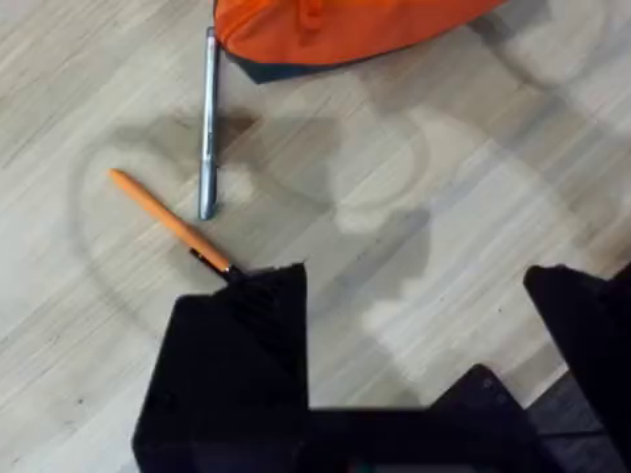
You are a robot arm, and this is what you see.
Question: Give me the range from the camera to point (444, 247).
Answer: The camera is 41.6 cm from point (444, 247).

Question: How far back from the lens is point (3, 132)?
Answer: 34.3 cm, roughly.

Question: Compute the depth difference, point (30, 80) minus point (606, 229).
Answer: My estimate is -10.1 cm.

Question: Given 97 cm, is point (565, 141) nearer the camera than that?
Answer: Yes

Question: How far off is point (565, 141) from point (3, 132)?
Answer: ~45.3 cm

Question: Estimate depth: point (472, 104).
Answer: That's 40.5 cm.

